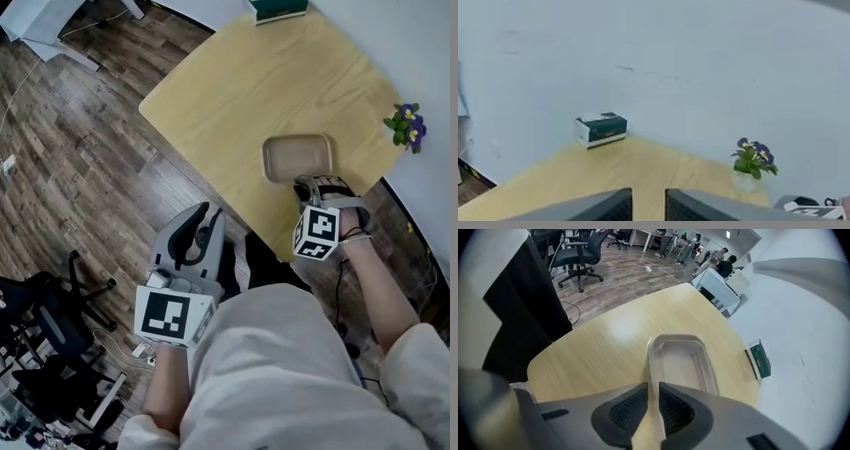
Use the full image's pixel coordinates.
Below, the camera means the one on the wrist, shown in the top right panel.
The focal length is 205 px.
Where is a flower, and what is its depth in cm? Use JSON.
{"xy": [755, 156], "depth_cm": 47.0}
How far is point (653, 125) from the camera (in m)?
0.733
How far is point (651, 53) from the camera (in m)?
0.694
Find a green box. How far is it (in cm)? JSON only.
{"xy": [600, 131], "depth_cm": 62.2}
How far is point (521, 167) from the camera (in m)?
0.988
